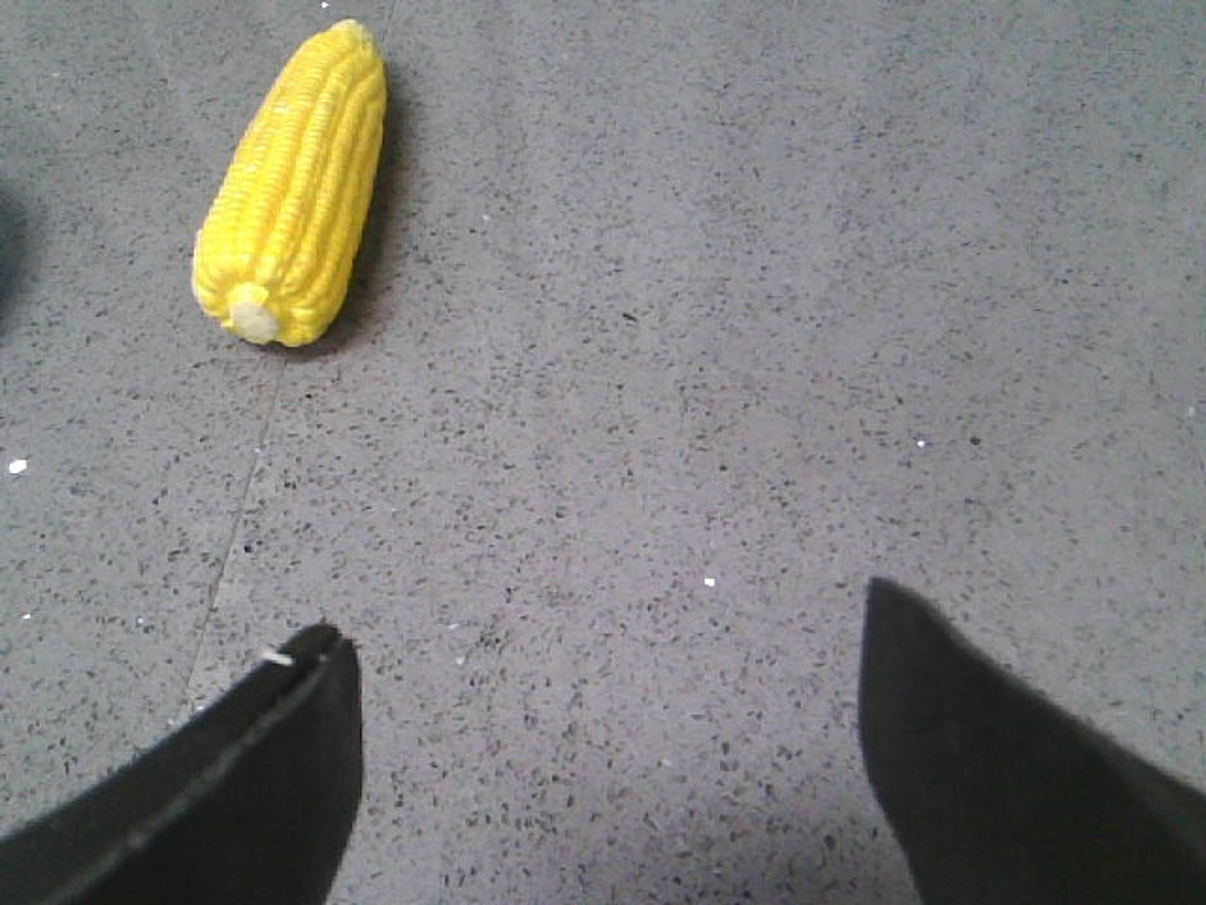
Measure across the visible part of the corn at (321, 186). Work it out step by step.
True span ≈ 5.0 cm
Opposite edges: (232, 162), (370, 199)
Span in the image = √((370 − 232)² + (199 − 162)²) = 143 px
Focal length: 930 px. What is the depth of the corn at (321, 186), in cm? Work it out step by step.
Distance from the camera = focal length × true span ÷ span in the image = 930 × 5.0 ÷ 143 = 32.5 cm
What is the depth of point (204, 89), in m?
0.438
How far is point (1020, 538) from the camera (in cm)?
28.1
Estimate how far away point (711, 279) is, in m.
0.351
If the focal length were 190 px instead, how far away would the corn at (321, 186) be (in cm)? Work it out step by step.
Distance from the camera = focal length × true span ÷ span in the image = 190 × 5.0 ÷ 143 = 6.6 cm
